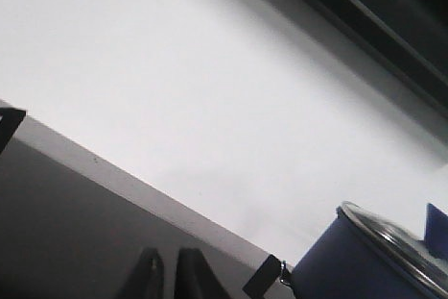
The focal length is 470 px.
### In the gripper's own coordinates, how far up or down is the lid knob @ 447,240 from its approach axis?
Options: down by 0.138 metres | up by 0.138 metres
down by 0.138 metres

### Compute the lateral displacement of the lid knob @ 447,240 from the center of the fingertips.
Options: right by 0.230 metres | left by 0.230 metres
right by 0.230 metres

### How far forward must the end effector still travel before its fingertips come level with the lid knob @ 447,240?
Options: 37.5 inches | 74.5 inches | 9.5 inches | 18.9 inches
9.5 inches

